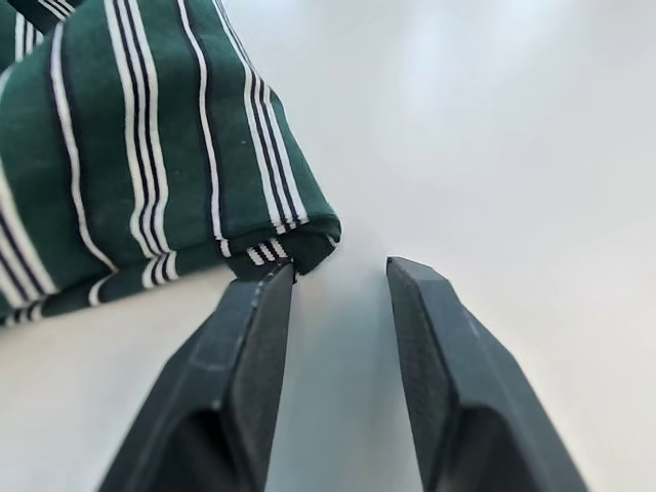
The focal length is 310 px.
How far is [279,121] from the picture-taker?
117mm

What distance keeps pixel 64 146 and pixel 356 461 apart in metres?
0.121

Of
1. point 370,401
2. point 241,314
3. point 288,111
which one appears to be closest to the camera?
point 241,314

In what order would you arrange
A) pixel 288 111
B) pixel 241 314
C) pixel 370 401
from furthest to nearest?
pixel 288 111
pixel 370 401
pixel 241 314

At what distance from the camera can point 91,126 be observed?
94mm

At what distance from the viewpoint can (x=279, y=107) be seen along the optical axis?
0.122 meters

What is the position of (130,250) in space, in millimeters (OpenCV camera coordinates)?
(-66, -4, 101)

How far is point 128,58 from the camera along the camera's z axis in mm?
96

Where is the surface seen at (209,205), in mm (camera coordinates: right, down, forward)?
(-41, -19, 104)

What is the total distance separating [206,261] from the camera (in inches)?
4.03

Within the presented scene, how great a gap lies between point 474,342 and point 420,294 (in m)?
0.015

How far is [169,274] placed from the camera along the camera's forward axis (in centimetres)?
10.2

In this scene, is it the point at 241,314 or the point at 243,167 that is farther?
the point at 243,167

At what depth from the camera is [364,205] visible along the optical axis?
0.117m

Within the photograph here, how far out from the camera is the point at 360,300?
0.104 meters

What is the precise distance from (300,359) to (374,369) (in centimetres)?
2.3

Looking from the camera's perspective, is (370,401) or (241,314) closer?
(241,314)

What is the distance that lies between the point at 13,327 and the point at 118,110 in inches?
3.02

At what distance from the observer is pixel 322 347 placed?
9.8 centimetres

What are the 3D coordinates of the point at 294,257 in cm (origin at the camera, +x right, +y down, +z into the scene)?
(-1.3, -0.2, 10.7)

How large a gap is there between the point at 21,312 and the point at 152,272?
0.136ft

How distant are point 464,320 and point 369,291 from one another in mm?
44
